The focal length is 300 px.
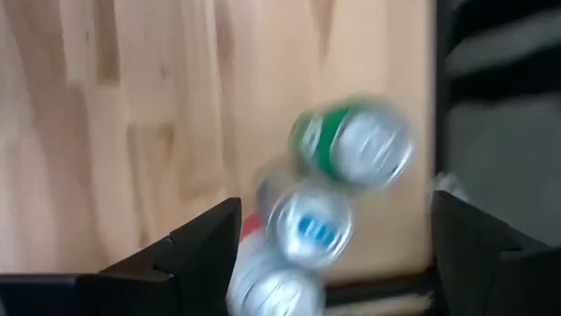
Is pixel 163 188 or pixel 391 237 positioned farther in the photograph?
pixel 391 237

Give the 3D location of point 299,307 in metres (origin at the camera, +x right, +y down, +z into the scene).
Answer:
(0.013, 0.098, 0.196)

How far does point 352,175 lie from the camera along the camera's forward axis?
197mm

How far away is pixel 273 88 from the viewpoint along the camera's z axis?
1.000ft

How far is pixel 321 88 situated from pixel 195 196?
0.555 feet

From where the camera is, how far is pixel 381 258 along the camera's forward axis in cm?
34.3

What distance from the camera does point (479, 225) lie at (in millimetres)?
77

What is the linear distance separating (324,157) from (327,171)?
11mm

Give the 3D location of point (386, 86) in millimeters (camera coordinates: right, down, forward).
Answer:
(116, -78, 325)

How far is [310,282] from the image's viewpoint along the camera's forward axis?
19.6 cm

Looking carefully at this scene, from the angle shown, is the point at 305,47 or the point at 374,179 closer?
the point at 374,179

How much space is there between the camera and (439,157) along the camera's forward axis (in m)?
0.344

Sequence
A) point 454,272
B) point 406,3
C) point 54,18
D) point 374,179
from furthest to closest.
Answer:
point 406,3 → point 54,18 → point 374,179 → point 454,272

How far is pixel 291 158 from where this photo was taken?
0.314m

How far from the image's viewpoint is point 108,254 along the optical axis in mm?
293

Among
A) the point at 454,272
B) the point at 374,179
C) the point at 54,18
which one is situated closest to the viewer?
the point at 454,272

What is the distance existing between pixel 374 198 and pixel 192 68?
23.3cm

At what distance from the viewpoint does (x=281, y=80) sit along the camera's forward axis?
306 mm

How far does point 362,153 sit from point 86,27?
0.265 meters

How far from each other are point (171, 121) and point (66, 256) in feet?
0.523

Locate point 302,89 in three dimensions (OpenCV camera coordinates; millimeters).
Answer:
(23, -71, 310)

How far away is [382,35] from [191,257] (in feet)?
1.055

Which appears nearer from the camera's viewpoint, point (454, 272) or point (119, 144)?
point (454, 272)
